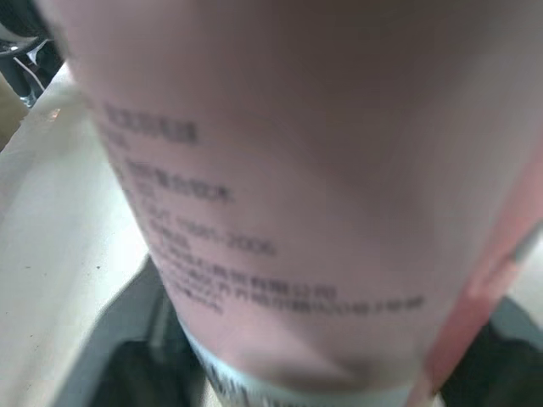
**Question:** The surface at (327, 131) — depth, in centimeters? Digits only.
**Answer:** 3.5

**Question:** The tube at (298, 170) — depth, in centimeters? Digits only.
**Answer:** 3.7

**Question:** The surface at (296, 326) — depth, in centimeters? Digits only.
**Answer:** 5.0

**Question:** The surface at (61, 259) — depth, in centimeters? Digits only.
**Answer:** 13.9

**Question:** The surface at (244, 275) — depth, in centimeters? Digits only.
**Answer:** 4.7

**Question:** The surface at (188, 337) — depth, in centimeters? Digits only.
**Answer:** 6.1

